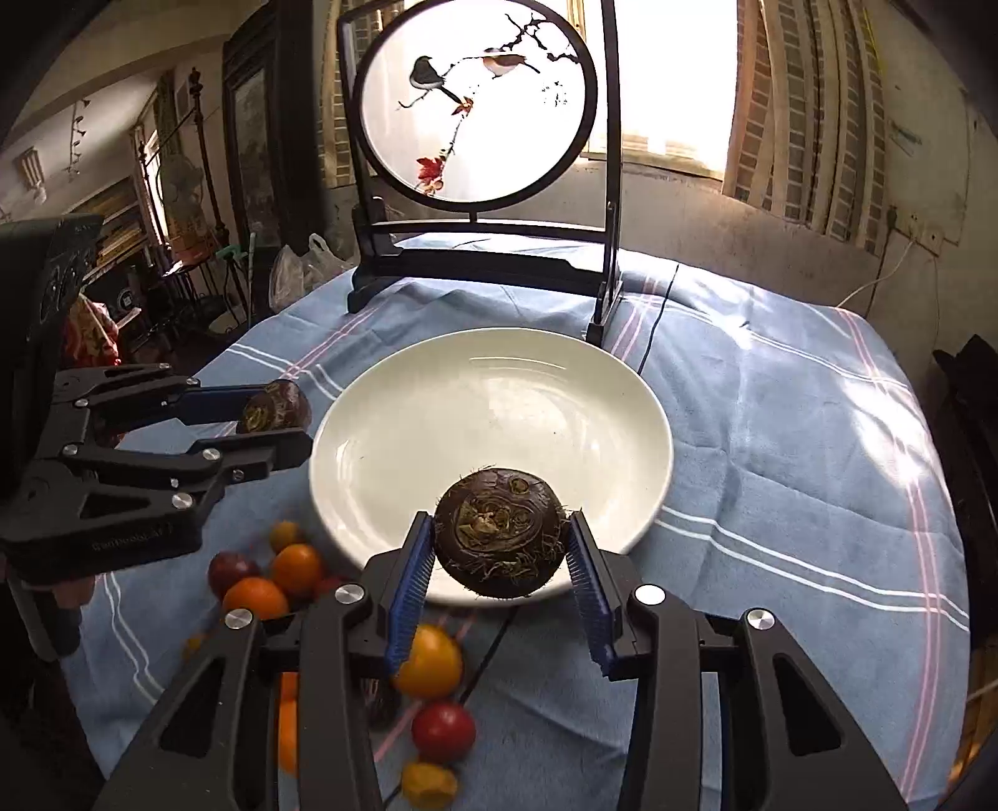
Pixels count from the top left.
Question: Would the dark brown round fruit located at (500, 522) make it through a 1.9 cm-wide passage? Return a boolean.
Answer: false

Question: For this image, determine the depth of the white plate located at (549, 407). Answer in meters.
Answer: 0.312 m, roughly.

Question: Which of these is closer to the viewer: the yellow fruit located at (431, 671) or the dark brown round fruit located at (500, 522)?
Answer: Should be the dark brown round fruit.

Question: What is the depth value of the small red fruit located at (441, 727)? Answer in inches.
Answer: The depth is 5.2 in.

